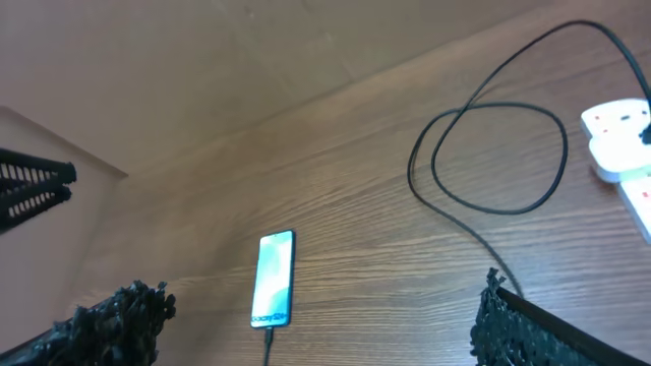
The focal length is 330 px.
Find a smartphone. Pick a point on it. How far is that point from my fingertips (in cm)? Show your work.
Where the fingertips would meet: pixel (321, 302), depth ≈ 9.5 cm
Smartphone: pixel (275, 273), depth ≈ 56.0 cm
Ahead = object depth - fingertip depth = 56.0 - 9.5 = 46.5 cm
Right of the fingertips ≈ -8.0 cm
Down from the fingertips ≈ 12.2 cm
Straight-line distance = √(ahead² + right² + down²) = √(46.5² + (-8.0)² + 12.2²) = 48.7 cm
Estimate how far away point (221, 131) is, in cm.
87.6
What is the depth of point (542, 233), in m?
0.390
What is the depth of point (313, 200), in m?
0.605
